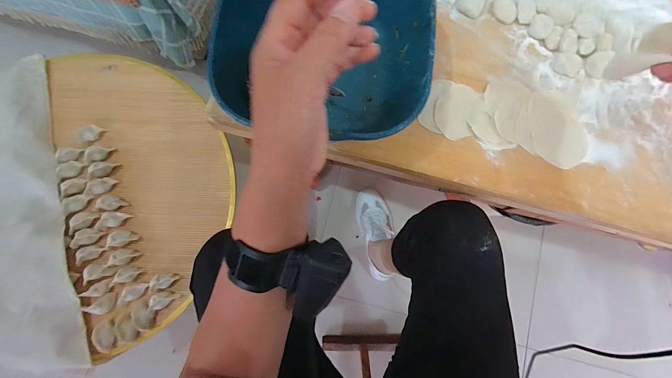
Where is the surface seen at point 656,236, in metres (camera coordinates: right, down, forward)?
(0.365, 0.054, 0.344)

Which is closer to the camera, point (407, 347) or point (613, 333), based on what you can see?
point (407, 347)

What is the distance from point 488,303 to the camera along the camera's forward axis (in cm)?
41.0

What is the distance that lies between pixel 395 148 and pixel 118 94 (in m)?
0.633

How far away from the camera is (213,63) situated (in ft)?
0.960

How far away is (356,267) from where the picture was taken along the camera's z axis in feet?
2.631

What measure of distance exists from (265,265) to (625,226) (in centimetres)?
40.3

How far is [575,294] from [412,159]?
0.787 meters

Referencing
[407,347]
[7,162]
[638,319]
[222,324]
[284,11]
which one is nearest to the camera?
[284,11]

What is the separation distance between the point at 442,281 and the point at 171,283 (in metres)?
0.432

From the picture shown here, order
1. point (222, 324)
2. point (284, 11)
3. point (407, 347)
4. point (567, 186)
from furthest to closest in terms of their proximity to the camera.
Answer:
point (407, 347) > point (567, 186) > point (222, 324) > point (284, 11)

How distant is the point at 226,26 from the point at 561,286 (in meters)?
0.985

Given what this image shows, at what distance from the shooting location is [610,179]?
1.174 ft

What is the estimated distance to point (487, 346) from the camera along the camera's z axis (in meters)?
0.402

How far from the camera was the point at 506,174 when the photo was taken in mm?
359

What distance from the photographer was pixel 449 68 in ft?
1.249

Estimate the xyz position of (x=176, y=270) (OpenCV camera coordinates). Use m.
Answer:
(-0.275, 0.140, 0.522)

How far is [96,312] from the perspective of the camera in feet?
1.553

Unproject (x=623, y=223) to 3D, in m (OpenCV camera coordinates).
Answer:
(0.329, 0.040, 0.346)

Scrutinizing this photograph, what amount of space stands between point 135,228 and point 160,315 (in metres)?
0.149

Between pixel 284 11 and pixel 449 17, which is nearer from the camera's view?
pixel 284 11

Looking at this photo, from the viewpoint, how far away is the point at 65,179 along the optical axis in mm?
504

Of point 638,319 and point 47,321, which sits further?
point 638,319
